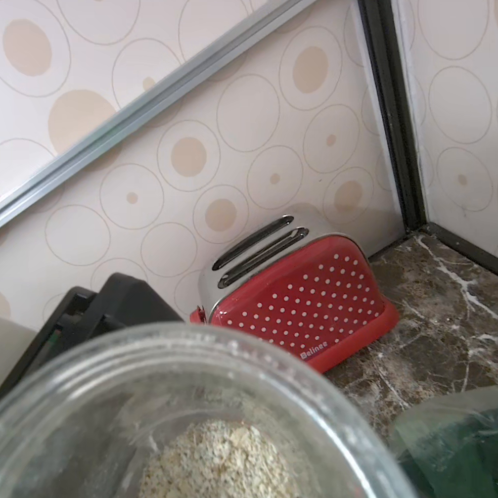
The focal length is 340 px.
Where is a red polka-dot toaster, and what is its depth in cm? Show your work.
Location: (289, 287)
Endpoints: (246, 238), (328, 369)
Size in pixels = sqrt((328 - 246)**2 + (369 - 238)**2) = 155 px
Physical size ~ 22.9 cm
Distance = focal length * physical size / size in pixels = 340 * 22.9 / 155 = 50.2 cm
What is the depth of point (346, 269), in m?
0.465
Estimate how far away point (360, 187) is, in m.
0.639
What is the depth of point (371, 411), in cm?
46.4
